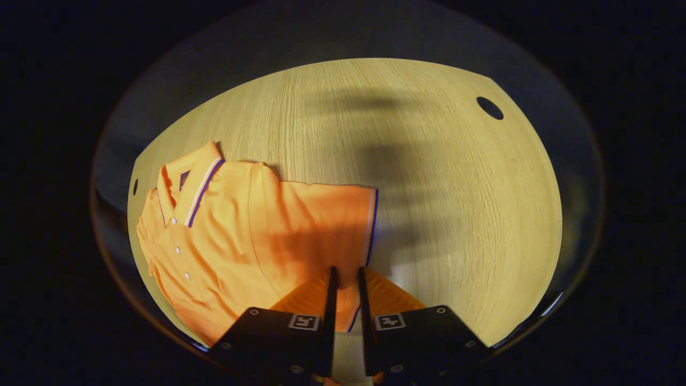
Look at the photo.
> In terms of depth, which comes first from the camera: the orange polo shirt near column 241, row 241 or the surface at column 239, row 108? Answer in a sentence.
Comparing how far the orange polo shirt near column 241, row 241 and the surface at column 239, row 108 are from the camera, the nearer is the orange polo shirt near column 241, row 241.
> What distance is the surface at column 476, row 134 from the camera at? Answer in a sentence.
The camera is separated from the surface at column 476, row 134 by 15.4 cm.
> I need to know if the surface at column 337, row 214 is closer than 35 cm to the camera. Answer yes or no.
Yes
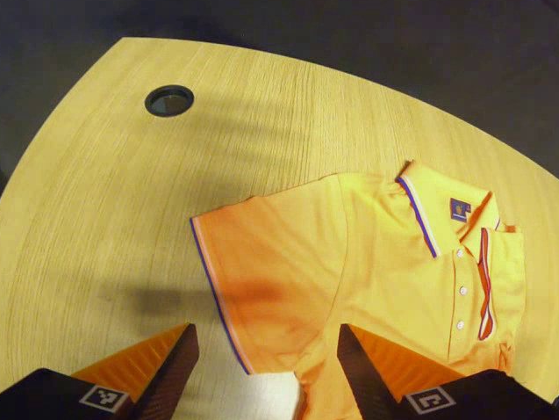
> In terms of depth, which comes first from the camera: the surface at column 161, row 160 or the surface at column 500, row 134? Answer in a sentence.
Comparing how far the surface at column 161, row 160 and the surface at column 500, row 134 are from the camera, the nearer is the surface at column 161, row 160.
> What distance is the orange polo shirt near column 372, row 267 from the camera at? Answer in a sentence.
The camera is separated from the orange polo shirt near column 372, row 267 by 25.3 cm.
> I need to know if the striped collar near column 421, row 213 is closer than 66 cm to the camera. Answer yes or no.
Yes
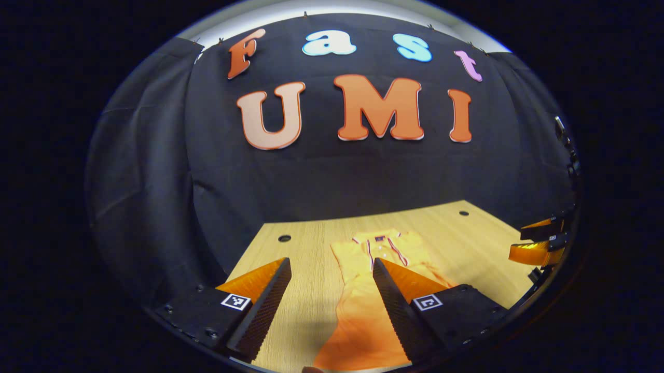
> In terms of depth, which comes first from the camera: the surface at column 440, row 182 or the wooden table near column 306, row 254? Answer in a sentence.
Comparing how far the surface at column 440, row 182 and the wooden table near column 306, row 254 are from the camera, the nearer is the wooden table near column 306, row 254.
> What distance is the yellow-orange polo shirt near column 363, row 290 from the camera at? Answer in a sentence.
The camera is separated from the yellow-orange polo shirt near column 363, row 290 by 34.1 cm.
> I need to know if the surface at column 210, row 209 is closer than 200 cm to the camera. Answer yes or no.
Yes
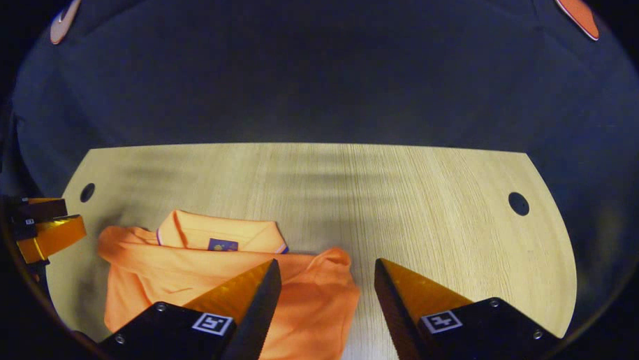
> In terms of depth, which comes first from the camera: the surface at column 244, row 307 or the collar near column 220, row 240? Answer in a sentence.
Comparing how far the surface at column 244, row 307 and the collar near column 220, row 240 are from the camera, the nearer is the surface at column 244, row 307.
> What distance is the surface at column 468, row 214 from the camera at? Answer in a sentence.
The camera is separated from the surface at column 468, row 214 by 26.5 cm.
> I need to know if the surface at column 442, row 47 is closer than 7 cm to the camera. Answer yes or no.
No
